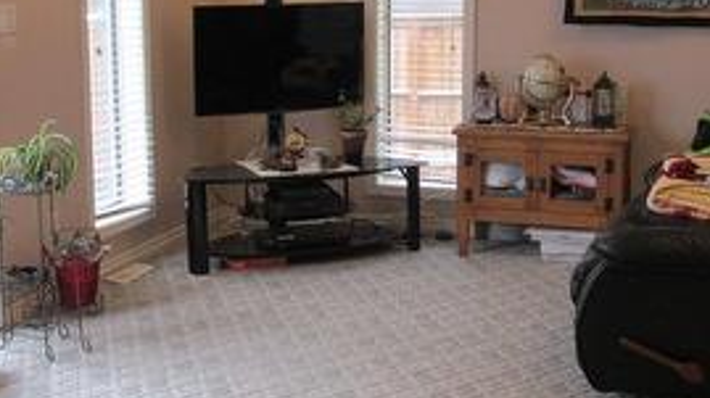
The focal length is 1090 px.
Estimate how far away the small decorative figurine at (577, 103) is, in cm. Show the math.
Edge pixels: (575, 80), (575, 126)
True span: about 22.7 cm
Span in the image = 126 - 80 = 46 px
Distance from the camera = focal length * true span / span in the image = 1090 * 22.7 / 46 = 537.9 cm
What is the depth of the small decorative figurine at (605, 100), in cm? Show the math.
Edge pixels: (604, 71), (603, 128)
True span: about 27.8 cm
Span in the image = sqrt((604 - 603)^2 + (128 - 71)^2) = 57 px
Distance from the camera = focal length * true span / span in the image = 1090 * 27.8 / 57 = 531.6 cm
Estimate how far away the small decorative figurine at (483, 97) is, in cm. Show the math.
Edge pixels: (485, 71), (483, 123)
True span: about 26.2 cm
Span in the image = sqrt((485 - 483)^2 + (123 - 71)^2) = 52 px
Distance from the camera = focal length * true span / span in the image = 1090 * 26.2 / 52 = 549.2 cm
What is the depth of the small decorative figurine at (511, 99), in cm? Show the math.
Edge pixels: (514, 76), (522, 122)
True span: about 23.6 cm
Span in the image = sqrt((522 - 514)^2 + (122 - 76)^2) = 47 px
Distance from the camera = focal length * true span / span in the image = 1090 * 23.6 / 47 = 547.3 cm
